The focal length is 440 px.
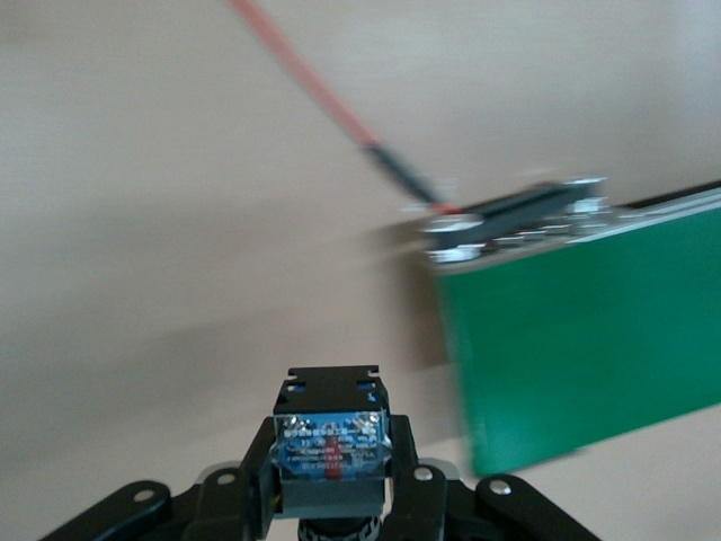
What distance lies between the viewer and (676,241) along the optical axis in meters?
0.262

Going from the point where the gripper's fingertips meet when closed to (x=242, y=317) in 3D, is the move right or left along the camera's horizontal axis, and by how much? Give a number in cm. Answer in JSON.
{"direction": "left", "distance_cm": 7.3}

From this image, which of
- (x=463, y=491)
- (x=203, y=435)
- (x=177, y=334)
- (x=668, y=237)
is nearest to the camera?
(x=463, y=491)

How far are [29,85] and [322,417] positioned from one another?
0.248m

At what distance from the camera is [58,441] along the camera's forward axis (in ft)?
0.989

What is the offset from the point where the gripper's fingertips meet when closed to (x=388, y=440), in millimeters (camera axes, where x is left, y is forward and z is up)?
(-18, -29, 11)

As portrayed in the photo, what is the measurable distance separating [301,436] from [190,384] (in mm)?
206

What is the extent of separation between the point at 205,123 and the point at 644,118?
29.9cm

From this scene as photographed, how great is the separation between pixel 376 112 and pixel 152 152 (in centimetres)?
13.8

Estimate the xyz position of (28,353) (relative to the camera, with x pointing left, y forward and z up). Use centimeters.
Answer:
(21.7, 28.0, -5.0)

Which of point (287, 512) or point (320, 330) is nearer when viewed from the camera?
point (287, 512)

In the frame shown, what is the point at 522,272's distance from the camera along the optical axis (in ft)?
0.820

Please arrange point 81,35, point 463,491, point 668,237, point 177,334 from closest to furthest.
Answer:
point 463,491
point 81,35
point 668,237
point 177,334

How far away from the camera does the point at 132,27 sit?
237 mm

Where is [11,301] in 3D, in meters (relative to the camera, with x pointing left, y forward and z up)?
(0.219, 0.269, -0.016)

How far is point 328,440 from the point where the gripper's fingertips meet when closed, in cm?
3.5

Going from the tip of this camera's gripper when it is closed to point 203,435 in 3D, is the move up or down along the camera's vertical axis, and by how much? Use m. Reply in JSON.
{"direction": "down", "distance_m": 0.056}

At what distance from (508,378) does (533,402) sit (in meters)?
0.028

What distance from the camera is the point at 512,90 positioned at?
0.935 feet

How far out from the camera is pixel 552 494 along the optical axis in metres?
0.408

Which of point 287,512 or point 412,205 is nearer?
point 287,512

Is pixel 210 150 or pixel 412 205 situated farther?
pixel 412 205

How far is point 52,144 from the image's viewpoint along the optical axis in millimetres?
247

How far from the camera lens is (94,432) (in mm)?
304

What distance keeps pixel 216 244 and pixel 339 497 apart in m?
0.192

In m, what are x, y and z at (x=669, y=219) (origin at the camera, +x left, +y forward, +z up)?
(-0.182, 0.257, 0.033)

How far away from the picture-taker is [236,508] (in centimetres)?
9.9
